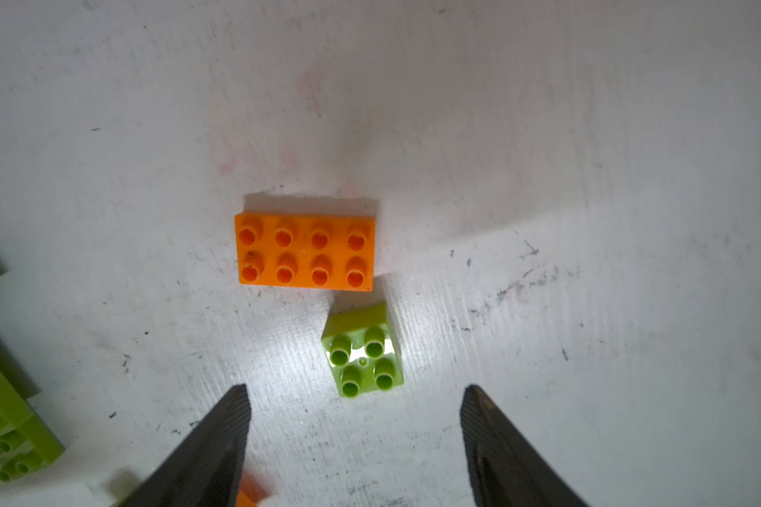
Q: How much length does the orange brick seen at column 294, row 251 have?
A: Roughly 0.062 m.
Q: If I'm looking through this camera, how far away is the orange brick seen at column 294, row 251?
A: I'd say 0.133 m.
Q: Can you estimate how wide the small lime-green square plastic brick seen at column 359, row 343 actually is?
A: About 0.032 m.
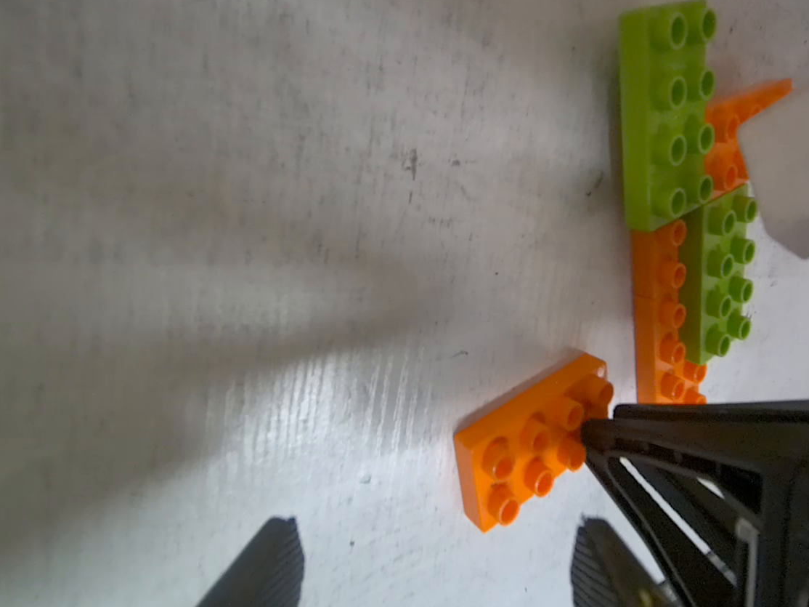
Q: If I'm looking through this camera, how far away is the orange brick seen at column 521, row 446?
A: I'd say 0.158 m.
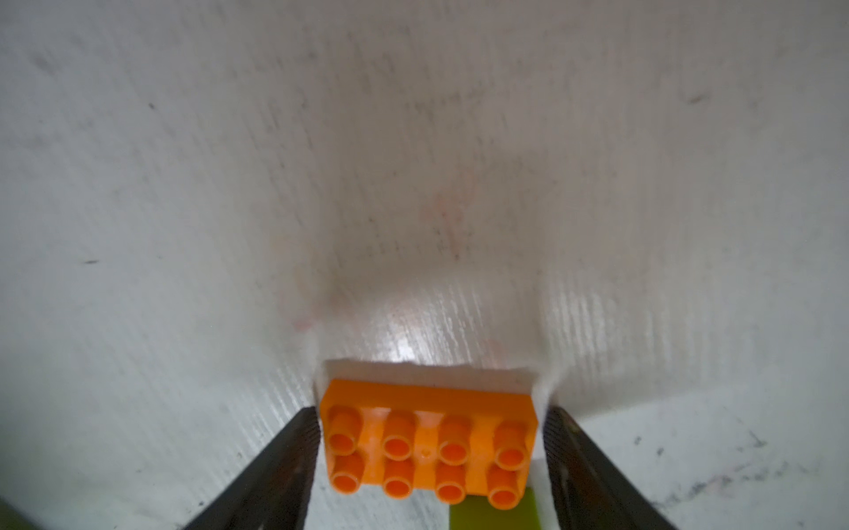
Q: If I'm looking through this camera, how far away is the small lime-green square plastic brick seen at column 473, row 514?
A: I'd say 0.103 m.
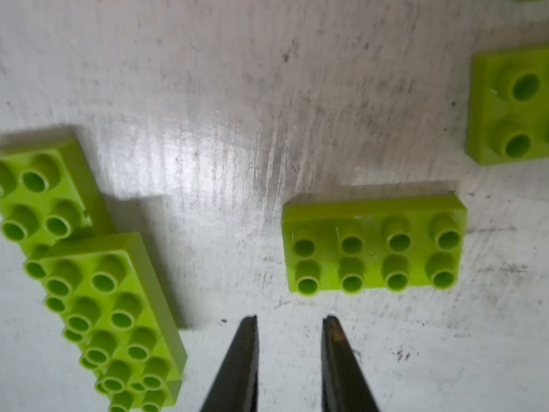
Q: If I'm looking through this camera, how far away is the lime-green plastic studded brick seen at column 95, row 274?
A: I'd say 0.104 m.
